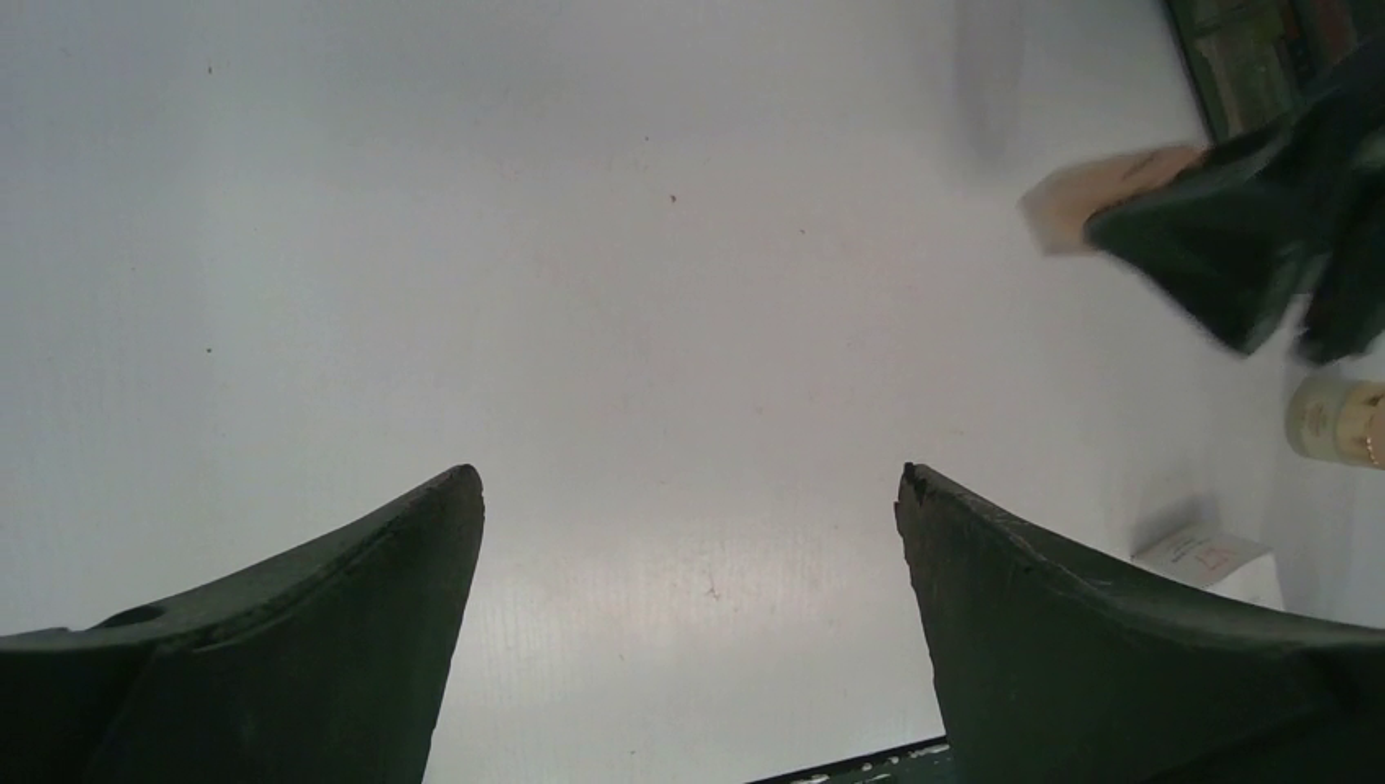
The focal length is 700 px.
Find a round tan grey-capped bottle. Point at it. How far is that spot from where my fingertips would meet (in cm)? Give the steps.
Where the fingertips would meet: at (688, 478), depth ≈ 14.9 cm
Round tan grey-capped bottle: at (1335, 420), depth ≈ 44.4 cm
Forward = object depth - fingertip depth = 44.4 - 14.9 = 29.5 cm
Right of the fingertips ≈ 41.0 cm
Down from the fingertips ≈ -0.1 cm
Straight-line distance = √(forward² + right² + down²) = √(29.5² + 41.0² + (-0.1)²) = 50.5 cm
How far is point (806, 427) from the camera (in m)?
0.355
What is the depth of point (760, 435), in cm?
34.8
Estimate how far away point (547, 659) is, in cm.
32.7
